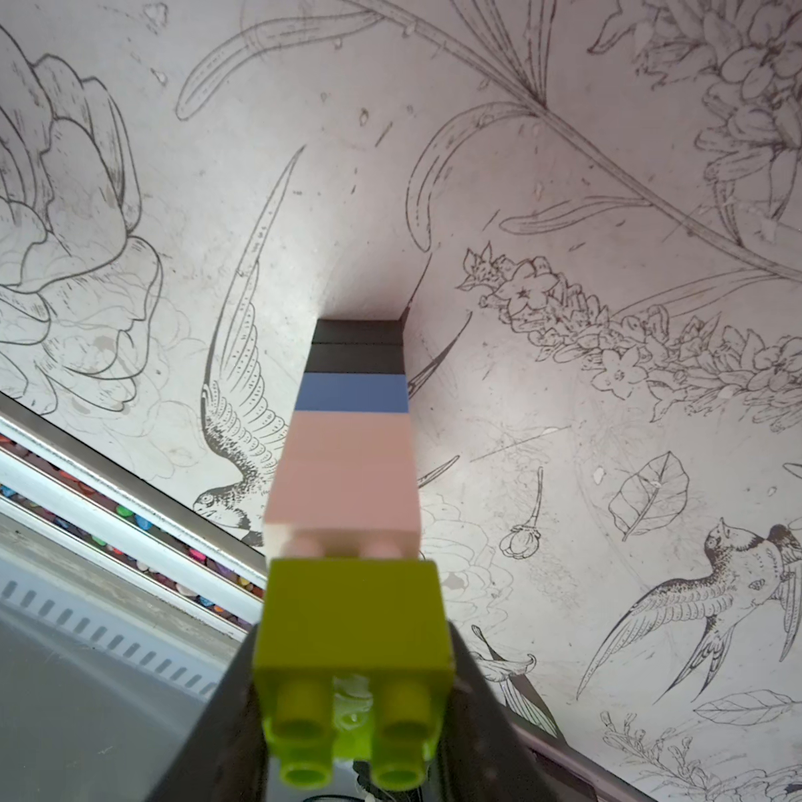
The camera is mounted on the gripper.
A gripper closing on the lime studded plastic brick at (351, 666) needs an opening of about 2.9 cm.
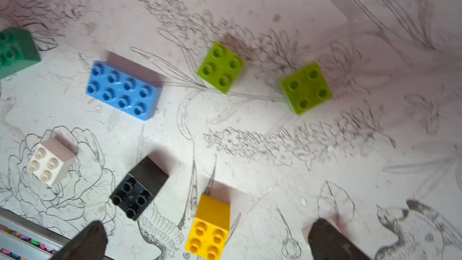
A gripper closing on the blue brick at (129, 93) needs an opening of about 3.1 cm.
